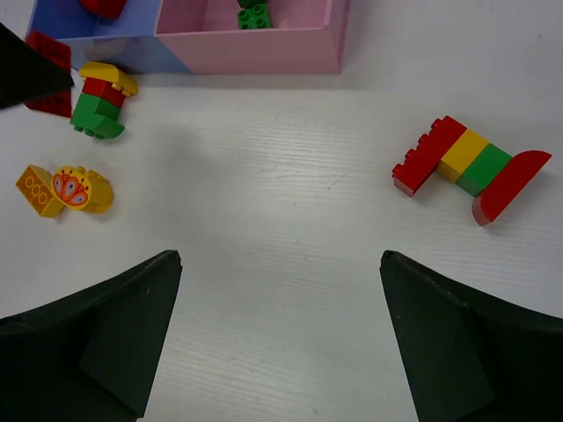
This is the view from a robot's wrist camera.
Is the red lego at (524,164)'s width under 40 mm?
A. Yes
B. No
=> A. Yes
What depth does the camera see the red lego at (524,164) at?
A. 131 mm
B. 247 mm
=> B. 247 mm
